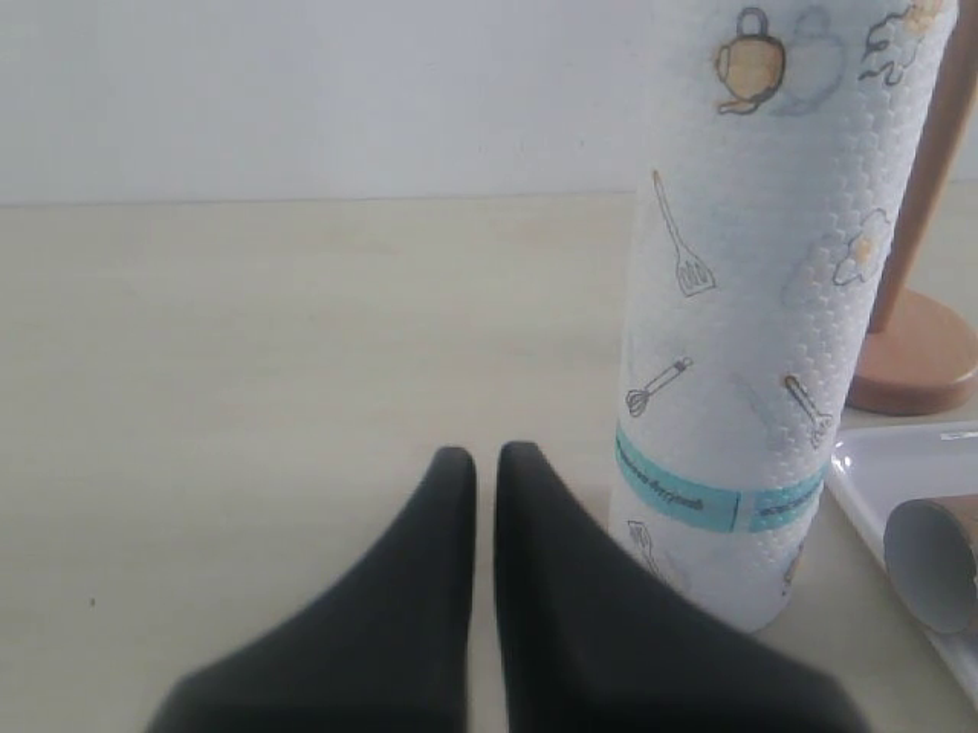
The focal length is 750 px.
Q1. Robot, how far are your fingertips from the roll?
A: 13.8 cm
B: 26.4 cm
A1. A

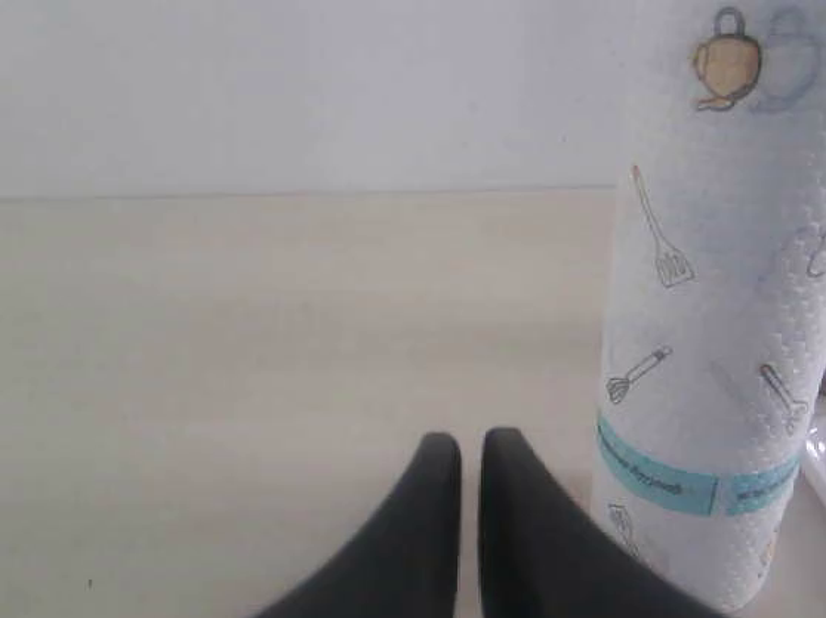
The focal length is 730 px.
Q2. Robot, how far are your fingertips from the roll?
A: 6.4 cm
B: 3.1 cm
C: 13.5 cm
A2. C

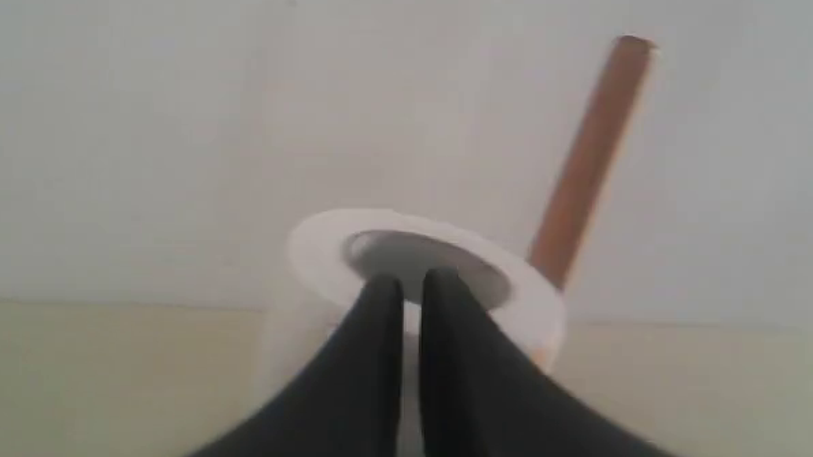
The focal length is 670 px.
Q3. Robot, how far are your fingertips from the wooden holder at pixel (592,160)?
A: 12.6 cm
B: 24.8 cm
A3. B

